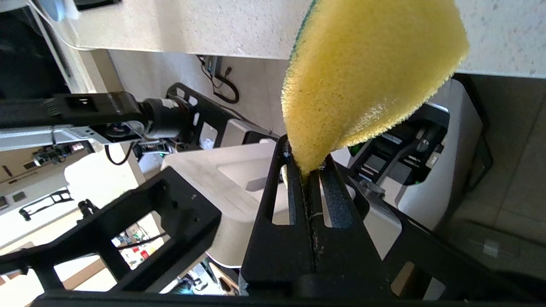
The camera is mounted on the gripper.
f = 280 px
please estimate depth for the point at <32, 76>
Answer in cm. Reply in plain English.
The z-distance from the camera to the point at <32, 76> is 110.3 cm.
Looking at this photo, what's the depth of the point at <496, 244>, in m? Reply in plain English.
The camera sees the point at <496, 244> at a depth of 1.049 m.
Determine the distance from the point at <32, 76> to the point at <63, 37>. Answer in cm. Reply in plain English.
Between the point at <32, 76> and the point at <63, 37>, the distance is 24.7 cm.
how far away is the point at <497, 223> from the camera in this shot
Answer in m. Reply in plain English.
In camera coordinates, the point at <497, 223> has a depth of 1.063 m.
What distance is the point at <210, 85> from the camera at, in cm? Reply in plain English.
The depth of the point at <210, 85> is 199.9 cm.
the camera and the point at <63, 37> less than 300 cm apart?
Yep.
